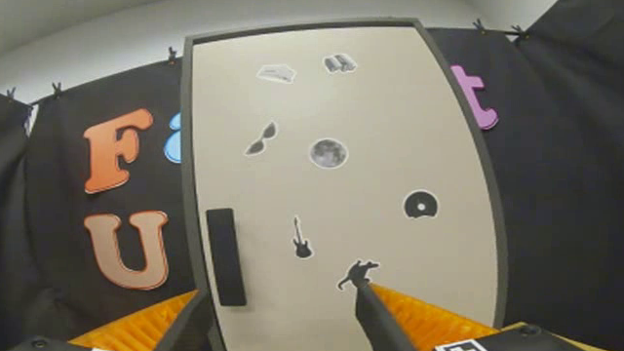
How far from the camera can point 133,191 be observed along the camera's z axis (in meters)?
0.882

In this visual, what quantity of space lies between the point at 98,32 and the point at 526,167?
2.339 m

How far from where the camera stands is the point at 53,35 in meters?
1.447

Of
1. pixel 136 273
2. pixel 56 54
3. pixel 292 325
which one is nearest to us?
pixel 292 325

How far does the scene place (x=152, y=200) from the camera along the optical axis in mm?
876

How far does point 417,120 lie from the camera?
40.8cm

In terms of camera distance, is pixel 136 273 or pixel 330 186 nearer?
pixel 330 186

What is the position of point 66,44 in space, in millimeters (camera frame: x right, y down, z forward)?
(-1545, -1004, 1443)

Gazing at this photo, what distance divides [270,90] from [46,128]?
116.1cm

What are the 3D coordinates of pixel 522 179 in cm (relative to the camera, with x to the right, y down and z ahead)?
(67.3, 1.1, 86.1)

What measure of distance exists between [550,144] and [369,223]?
3.122 feet

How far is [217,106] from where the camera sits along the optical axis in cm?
41.2

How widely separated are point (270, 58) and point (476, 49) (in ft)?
3.268

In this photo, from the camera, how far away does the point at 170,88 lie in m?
1.008

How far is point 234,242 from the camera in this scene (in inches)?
12.91

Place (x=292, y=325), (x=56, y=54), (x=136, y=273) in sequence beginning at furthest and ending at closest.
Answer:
1. (x=56, y=54)
2. (x=136, y=273)
3. (x=292, y=325)

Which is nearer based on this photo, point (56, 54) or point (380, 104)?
point (380, 104)

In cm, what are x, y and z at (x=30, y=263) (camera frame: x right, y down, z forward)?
(-95.4, 34.7, 73.8)

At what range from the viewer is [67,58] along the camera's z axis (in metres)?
1.421

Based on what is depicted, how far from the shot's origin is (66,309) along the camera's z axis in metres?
0.738

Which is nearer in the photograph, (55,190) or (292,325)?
(292,325)

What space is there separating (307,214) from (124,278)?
0.771 m

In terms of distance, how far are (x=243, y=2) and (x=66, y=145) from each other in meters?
1.400
